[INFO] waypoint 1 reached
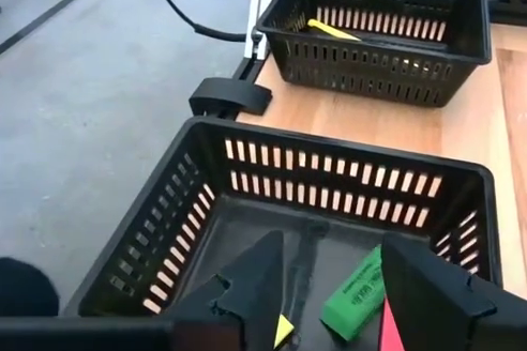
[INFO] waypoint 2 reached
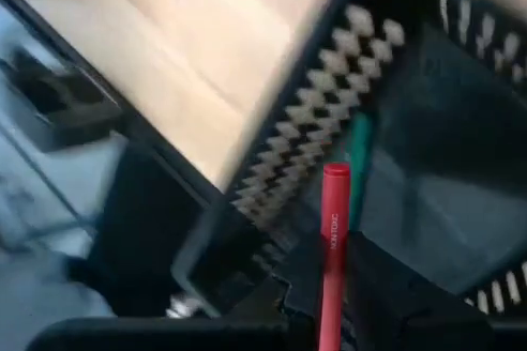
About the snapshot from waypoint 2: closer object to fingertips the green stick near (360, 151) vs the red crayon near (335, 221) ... the red crayon
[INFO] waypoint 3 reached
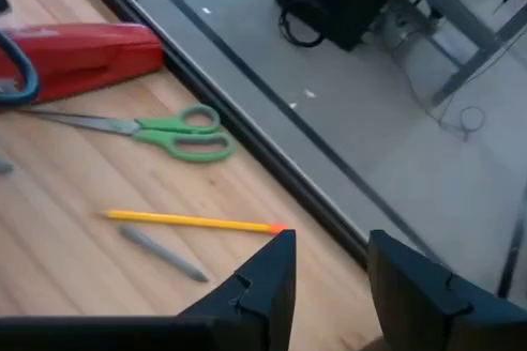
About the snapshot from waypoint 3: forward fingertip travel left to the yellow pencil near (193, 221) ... 20.3 centimetres
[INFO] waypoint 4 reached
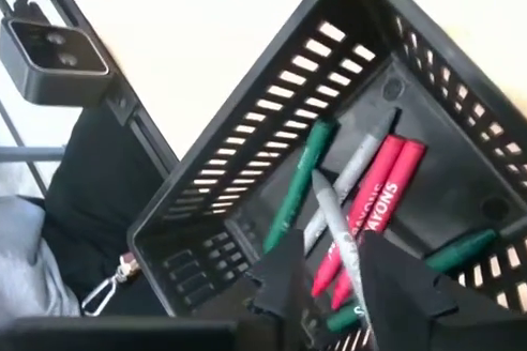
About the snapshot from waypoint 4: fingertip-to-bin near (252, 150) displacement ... left: 3.2 centimetres, then up: 1.6 centimetres, then forward: 5.2 centimetres
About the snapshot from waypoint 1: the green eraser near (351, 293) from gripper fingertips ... 7.6 centimetres
